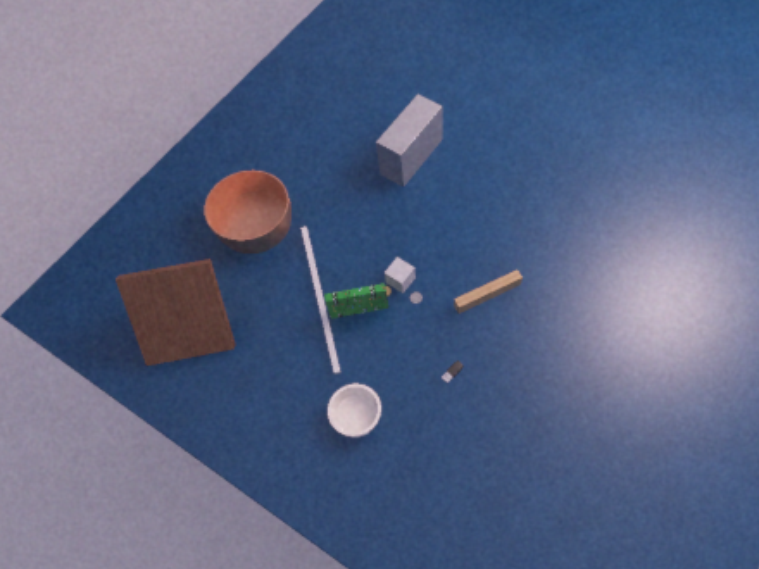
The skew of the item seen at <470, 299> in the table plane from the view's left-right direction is 25 deg.
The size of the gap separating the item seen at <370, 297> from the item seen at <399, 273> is 0.025 metres.
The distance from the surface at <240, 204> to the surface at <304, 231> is 0.125 metres.
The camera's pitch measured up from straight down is 28 deg.
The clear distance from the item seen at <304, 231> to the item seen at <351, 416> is 0.034 metres.
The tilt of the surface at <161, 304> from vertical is 39 deg.
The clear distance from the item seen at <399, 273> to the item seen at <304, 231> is 0.101 metres.
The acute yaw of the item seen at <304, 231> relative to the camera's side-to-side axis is 76 deg.
